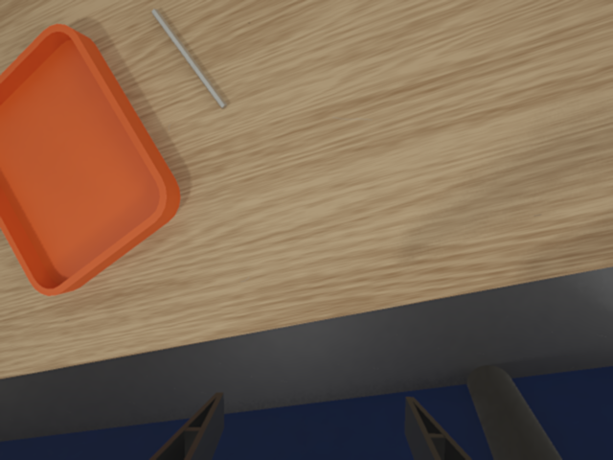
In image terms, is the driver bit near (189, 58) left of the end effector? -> Yes.
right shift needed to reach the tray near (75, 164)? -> No.
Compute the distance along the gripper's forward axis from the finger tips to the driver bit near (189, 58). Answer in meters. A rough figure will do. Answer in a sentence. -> Projected onto the approach axis, the distance from the fingertips to the driver bit near (189, 58) comes to 0.10 m.
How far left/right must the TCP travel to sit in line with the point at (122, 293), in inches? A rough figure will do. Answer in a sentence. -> For the fingers to line up with the point at (122, 293), the hand should shift 5 in left.
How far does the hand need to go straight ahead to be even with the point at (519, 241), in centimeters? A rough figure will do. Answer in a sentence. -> Moving straight along its axis, the tool tip reaches the level of the point at (519, 241) after 6 cm.
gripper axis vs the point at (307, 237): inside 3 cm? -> No.
